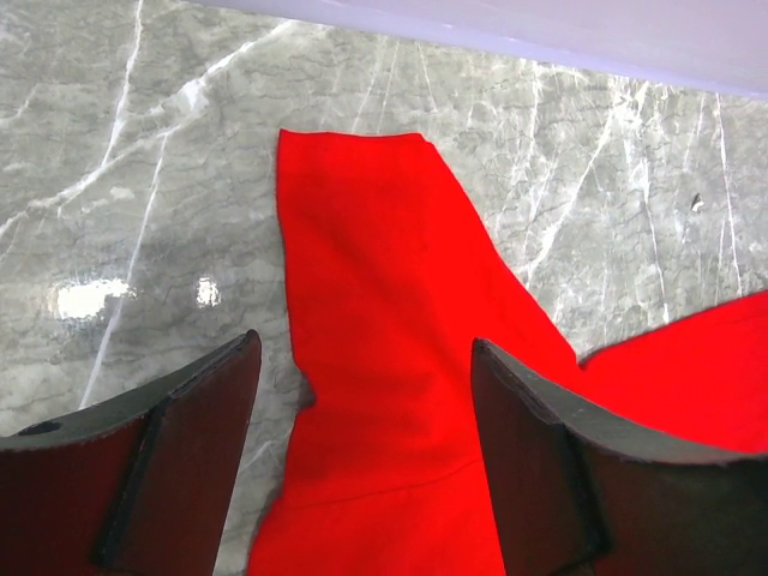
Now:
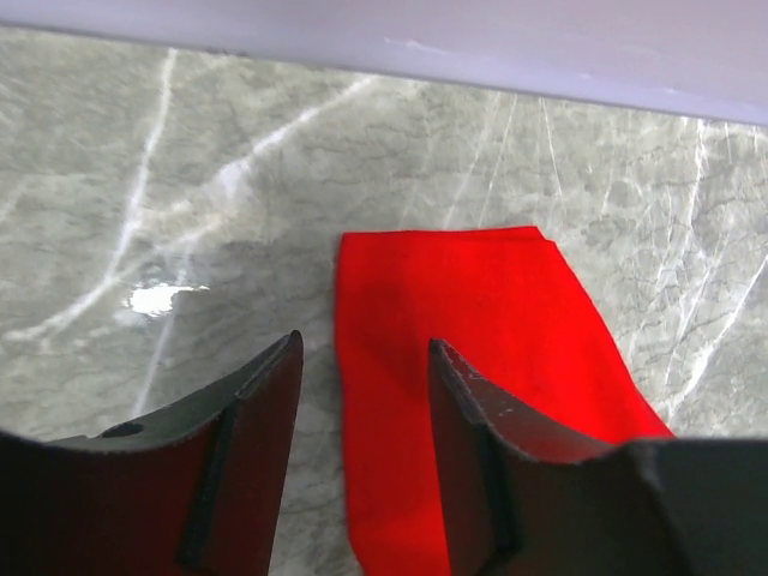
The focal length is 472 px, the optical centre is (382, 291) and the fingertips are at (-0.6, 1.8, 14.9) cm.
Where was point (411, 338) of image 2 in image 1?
[334, 212]
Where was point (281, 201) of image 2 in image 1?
[230, 109]
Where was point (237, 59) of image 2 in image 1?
[190, 4]
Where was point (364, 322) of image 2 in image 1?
[298, 199]
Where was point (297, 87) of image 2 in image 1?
[236, 26]
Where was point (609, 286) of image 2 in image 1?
[476, 179]
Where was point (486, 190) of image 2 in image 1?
[381, 106]
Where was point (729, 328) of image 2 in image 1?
[567, 213]
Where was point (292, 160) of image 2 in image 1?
[237, 80]
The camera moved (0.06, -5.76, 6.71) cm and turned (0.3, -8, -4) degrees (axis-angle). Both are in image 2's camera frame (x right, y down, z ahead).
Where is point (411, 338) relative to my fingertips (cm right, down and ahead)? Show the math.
Match in image 1: (334, 212)
Lens distortion: small
Corrected for the turn = (334, 212) rotated by (-0.3, 8, 4) degrees = (406, 214)
Parallax in y = 214 - 338 = -124 px
Pixels from centre = 214 - 291 = -77 px
Depth = (focal length × move down - pixels from centre × move ahead) / parallax = (472 × (-5.76) - (-77) × 6.71) / (-124) = (-2718.72 - (-516.67)) / (-124) = -2202.05 / (-124) = 17.8 cm
Right of the camera = (x - centre x) × depth / focal length = (411 - 382) × 17.8 / 472 = 1.1 cm
Down from the camera = (y - centre y) × depth / focal length = (338 - 291) × 17.8 / 472 = 1.8 cm
From the fingertips = (right, down, depth) - fingertips = (1.1, 1.8, 17.8) - (-0.6, 1.8, 14.9) = (1.7, 0.0, 2.9) cm
If I closed now, would that point be between the fingertips? no
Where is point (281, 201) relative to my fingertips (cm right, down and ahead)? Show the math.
Match in image 1: (230, 109)
Lens distortion: small
Corrected for the turn = (230, 109) rotated by (-0.3, 8, 4) degrees = (313, 110)
Parallax in y = 110 - 201 = -91 px
Pixels from centre = 110 - 291 = -181 px
Depth = (focal length × move down - pixels from centre × move ahead) / parallax = (472 × (-5.76) - (-181) × 6.71) / (-91) = (-2718.72 - (-1214.51)) / (-91) = -1504.21 / (-91) = 16.5 cm
Right of the camera = (x - centre x) × depth / focal length = (281 - 382) × 16.5 / 472 = -3.5 cm
Down from the camera = (y - centre y) × depth / focal length = (201 - 291) × 16.5 / 472 = -3.1 cm
From the fingertips = (right, down, depth) - fingertips = (-3.5, -3.1, 16.5) - (-0.6, 1.8, 14.9) = (-2.9, -4.9, 1.6) cm
If I closed now, would that point be between the fingertips? no
